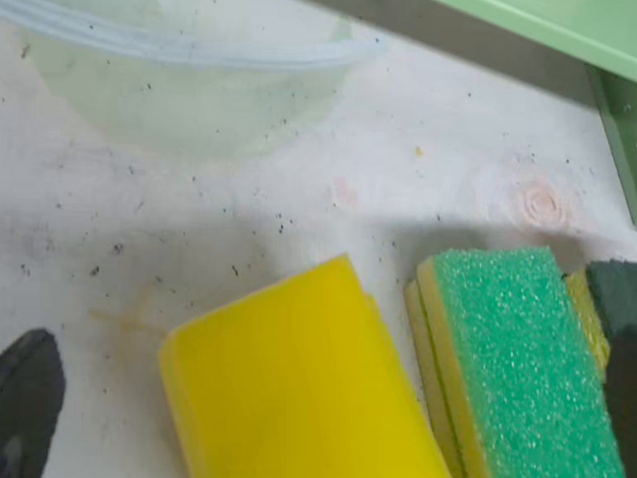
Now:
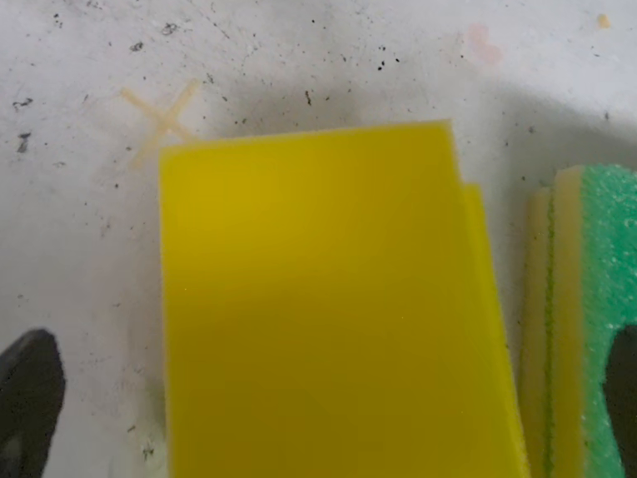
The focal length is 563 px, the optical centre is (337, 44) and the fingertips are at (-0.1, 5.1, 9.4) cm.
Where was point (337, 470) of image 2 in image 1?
out of view
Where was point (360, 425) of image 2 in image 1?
out of view
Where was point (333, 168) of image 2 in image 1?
[280, 313]
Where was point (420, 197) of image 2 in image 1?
[342, 311]
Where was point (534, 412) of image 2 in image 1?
[445, 440]
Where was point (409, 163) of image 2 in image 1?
[330, 290]
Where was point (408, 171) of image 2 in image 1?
[330, 298]
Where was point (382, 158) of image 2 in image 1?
[313, 293]
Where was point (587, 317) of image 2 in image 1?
[459, 357]
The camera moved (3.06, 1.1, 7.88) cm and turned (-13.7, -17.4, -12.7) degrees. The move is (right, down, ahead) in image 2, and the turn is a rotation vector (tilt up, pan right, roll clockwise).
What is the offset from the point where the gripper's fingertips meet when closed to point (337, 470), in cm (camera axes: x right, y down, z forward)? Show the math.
In image 1: out of view, so can't triangulate
Estimated depth ~ 11.5 cm
Right of the camera ~ 0.0 cm
Down from the camera ~ 8.2 cm
From the fingertips = (right, down, depth) - fingertips = (0.0, 8.2, 11.5) - (-0.1, 5.1, 9.4) = (0.1, 3.1, 2.1) cm
Between the fingers? no
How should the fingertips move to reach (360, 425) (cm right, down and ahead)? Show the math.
In image 1: out of view, so can't triangulate
Estimated depth ~ 11.9 cm
Right of the camera ~ 0.5 cm
Down from the camera ~ 7.6 cm
From the fingertips = (right, down, depth) - fingertips = (0.5, 7.6, 11.9) - (-0.1, 5.1, 9.4) = (0.6, 2.5, 2.5) cm
Between the fingers? no
